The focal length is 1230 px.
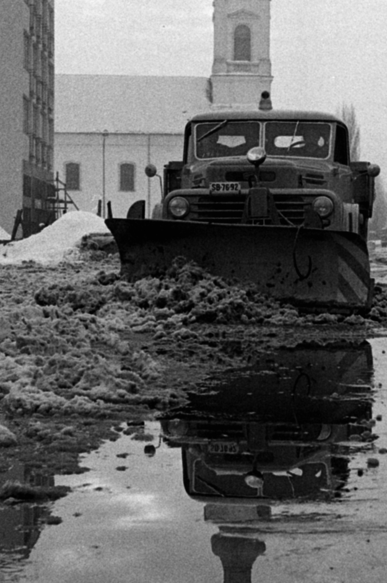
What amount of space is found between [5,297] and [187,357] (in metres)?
4.91

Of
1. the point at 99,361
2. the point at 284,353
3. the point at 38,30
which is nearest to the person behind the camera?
the point at 99,361

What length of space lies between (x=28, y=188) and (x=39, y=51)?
606 centimetres

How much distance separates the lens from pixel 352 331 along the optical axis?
1159 centimetres

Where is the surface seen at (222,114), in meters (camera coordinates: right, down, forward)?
(0.33, -2.02, 14.11)

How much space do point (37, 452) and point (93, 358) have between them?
2158 mm

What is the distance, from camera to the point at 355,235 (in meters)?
11.6

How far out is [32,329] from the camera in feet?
26.7

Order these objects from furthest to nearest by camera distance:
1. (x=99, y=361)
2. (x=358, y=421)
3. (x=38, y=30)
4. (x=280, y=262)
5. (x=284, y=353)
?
(x=38, y=30)
(x=280, y=262)
(x=284, y=353)
(x=99, y=361)
(x=358, y=421)

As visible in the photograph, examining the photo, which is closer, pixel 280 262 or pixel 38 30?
pixel 280 262

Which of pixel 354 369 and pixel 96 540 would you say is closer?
pixel 96 540

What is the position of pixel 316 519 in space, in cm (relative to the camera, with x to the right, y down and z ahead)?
(41, 76, 405)

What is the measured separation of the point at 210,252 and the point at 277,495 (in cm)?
799

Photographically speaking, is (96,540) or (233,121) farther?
(233,121)

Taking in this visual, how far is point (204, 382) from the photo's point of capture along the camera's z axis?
774cm

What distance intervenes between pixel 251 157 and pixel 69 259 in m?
14.2

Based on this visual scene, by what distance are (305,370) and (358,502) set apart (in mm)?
4138

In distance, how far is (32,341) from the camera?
7.57 meters

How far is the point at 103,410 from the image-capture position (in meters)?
6.30

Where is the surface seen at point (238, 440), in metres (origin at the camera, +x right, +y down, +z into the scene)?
(0.20, 0.68, 5.60)

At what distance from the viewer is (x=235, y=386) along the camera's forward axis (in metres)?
7.55

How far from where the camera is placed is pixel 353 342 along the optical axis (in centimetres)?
1047

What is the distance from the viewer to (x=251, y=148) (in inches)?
538
